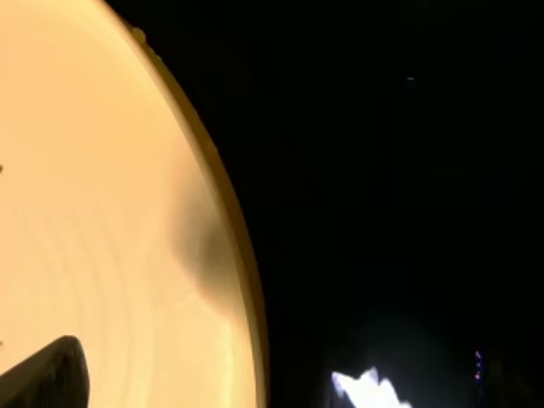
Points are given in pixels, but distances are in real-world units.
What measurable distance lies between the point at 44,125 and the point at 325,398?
80mm

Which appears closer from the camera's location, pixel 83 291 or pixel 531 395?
pixel 531 395

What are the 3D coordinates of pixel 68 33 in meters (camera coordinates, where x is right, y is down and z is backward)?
(-0.041, -0.034, -0.110)

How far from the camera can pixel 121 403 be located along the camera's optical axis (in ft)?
0.404

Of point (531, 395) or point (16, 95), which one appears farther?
point (16, 95)

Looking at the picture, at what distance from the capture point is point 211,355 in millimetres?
111

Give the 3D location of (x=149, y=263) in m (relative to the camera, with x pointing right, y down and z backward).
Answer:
(-0.025, 0.012, -0.114)

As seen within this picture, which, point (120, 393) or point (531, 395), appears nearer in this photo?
point (531, 395)

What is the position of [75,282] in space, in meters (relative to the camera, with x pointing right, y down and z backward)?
(-0.043, 0.017, -0.123)

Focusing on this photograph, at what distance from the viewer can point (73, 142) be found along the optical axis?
0.381 feet

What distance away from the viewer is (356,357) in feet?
0.346

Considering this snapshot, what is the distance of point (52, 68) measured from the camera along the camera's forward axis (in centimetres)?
11.4

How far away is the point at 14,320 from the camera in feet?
0.433

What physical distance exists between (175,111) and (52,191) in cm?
3.7

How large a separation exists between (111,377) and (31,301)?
2.6 centimetres

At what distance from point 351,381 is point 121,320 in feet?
0.161

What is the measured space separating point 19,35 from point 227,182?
0.056 meters

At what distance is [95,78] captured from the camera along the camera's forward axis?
4.35 inches

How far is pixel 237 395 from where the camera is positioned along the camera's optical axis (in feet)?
0.362

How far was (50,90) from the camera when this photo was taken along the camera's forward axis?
116 millimetres

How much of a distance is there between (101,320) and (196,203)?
0.037m
